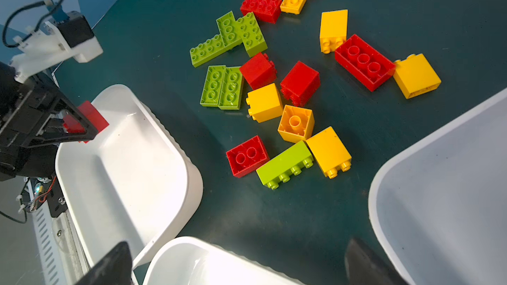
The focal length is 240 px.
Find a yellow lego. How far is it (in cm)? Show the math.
Position in the image: (415, 76)
Endpoints: (405, 59), (425, 92)
Apparent span = sqrt((425 - 405)^2 + (92 - 59)^2) = 39 px
Physical span ≈ 4.1 cm
Distance = focal length * physical span / apparent span = 240 * 4.1 / 39 = 25.2 cm
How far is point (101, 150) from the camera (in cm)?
42.4
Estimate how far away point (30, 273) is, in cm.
39.7
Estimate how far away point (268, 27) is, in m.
0.384
